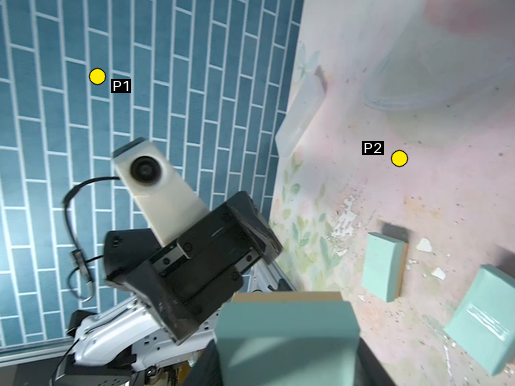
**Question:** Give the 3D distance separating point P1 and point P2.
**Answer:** 62.5 cm

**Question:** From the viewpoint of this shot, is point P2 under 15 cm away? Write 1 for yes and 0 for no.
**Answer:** 0

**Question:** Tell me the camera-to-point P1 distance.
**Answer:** 58.2 cm

